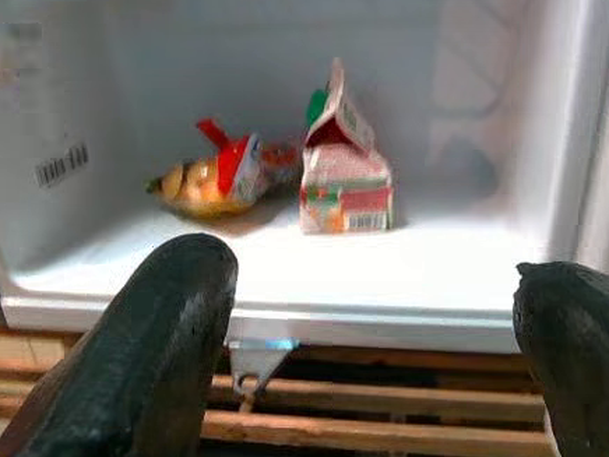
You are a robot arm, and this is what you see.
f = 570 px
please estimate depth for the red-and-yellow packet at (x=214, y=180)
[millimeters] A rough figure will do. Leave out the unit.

434

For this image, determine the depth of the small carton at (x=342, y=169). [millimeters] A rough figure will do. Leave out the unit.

409

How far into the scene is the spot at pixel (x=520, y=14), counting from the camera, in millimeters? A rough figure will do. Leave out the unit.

400

